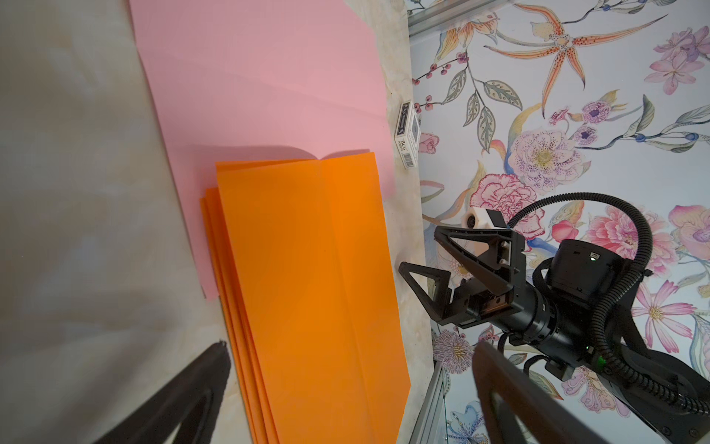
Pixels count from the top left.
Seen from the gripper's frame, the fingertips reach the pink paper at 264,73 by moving 5.3cm left, 9.3cm up and 11.1cm forward.
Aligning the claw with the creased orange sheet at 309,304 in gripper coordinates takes 2.8cm left and 3.6cm down.
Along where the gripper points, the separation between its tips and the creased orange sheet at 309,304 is 6.2cm.
